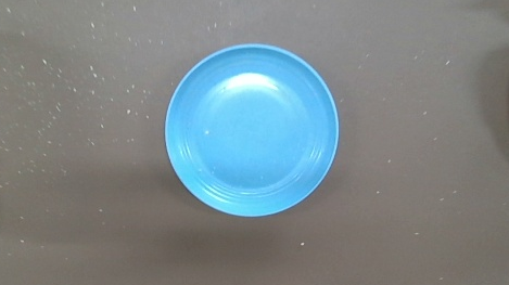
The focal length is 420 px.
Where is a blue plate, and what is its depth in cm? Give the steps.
Location: (252, 130)
Edge pixels: (165, 130), (338, 130)
Size in pixels = 338 - 165 = 173 px
Actual size ≈ 19.8 cm
Depth = focal length × actual size / size in pixels = 420 × 19.8 / 173 = 48.1 cm
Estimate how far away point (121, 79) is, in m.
0.490
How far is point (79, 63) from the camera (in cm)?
48.5
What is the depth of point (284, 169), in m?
0.505
